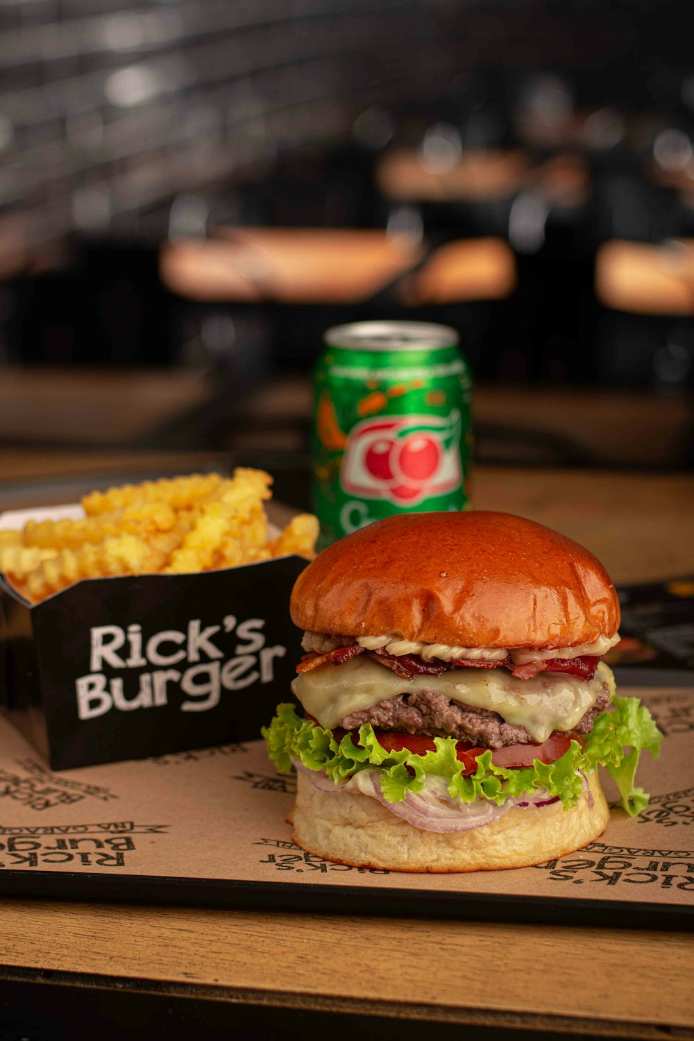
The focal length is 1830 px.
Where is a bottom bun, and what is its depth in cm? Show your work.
Position in the image: (440, 851)
Endpoints: (293, 830), (599, 833)
Size in the image = sqrt((599 - 293)^2 + (833 - 830)^2) = 306 px
True size: about 10.2 cm
Depth = focal length * true size / size in the image = 1830 * 10.2 / 306 = 61.0 cm
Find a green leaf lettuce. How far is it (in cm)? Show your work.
Position in the image: (487, 774)
Endpoints: (268, 753), (656, 756)
Size in the image = sqrt((656 - 268)^2 + (756 - 753)^2) = 388 px
True size: about 12.9 cm
Depth = focal length * true size / size in the image = 1830 * 12.9 / 388 = 60.8 cm
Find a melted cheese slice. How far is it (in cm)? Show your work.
Position in the image: (456, 686)
Endpoints: (291, 686), (613, 692)
Size in the image = sqrt((613 - 291)^2 + (692 - 686)^2) = 322 px
True size: about 10.7 cm
Depth = focal length * true size / size in the image = 1830 * 10.7 / 322 = 60.8 cm
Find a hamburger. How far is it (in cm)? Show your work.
Position in the image: (456, 695)
Endpoints: (413, 870), (500, 514)
Size in the image = sqrt((500 - 413)^2 + (870 - 514)^2) = 366 px
True size: about 12.2 cm
Depth = focal length * true size / size in the image = 1830 * 12.2 / 366 = 61.0 cm
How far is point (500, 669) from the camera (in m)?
0.610
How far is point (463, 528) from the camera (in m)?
0.628
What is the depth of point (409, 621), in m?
0.602
